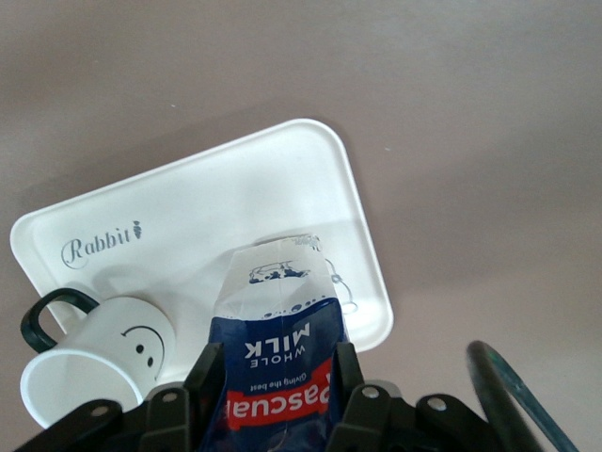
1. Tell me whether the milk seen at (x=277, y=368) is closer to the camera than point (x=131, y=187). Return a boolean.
true
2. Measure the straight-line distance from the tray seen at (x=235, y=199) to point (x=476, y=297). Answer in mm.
Somewhere around 237 mm.
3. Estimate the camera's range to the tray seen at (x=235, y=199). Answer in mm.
Estimated at 308 mm.
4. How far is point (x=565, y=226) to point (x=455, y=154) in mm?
Somewhere around 119 mm.
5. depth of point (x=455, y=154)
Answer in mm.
I'd say 295 mm.
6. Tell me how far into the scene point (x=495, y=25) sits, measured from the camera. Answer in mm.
The depth is 263 mm.
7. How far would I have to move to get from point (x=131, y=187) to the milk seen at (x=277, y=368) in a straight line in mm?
The distance is about 235 mm.
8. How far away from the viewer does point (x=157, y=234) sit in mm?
That's 322 mm.
